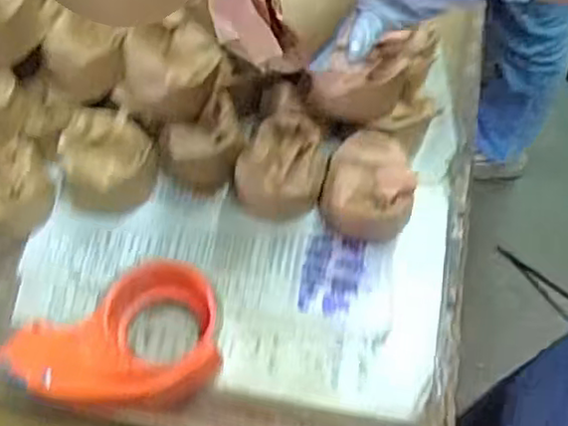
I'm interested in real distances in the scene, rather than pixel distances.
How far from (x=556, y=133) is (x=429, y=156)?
3.350 feet

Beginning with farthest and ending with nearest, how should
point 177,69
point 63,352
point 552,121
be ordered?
1. point 552,121
2. point 177,69
3. point 63,352

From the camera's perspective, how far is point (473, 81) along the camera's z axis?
0.657 m

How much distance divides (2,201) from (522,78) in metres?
1.036

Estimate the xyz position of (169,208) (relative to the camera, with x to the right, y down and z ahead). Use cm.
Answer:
(-9.8, -0.4, 56.7)

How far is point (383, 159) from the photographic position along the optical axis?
538 millimetres

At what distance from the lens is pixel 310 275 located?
21.60 inches

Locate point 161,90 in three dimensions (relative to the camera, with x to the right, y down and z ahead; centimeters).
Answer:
(-9.9, -9.9, 53.8)

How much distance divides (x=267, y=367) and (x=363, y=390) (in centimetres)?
7.4

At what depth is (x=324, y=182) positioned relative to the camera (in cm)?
55.4

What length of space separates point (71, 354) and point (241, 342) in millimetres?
127

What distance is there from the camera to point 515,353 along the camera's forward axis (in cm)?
135.9

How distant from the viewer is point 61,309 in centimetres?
54.0

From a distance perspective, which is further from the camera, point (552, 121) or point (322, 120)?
point (552, 121)

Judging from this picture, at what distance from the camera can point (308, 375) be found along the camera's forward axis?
0.508 m

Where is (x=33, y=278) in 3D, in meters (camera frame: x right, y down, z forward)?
(-0.210, 0.055, 0.556)

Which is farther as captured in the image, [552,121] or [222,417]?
[552,121]

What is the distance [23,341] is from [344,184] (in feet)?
0.879

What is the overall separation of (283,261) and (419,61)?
21.4 cm

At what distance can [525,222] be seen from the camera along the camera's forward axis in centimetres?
150.5

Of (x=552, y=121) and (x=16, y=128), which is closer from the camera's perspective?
(x=16, y=128)

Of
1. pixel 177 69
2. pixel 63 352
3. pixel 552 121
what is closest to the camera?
pixel 63 352

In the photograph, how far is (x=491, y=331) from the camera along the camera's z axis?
1.383m
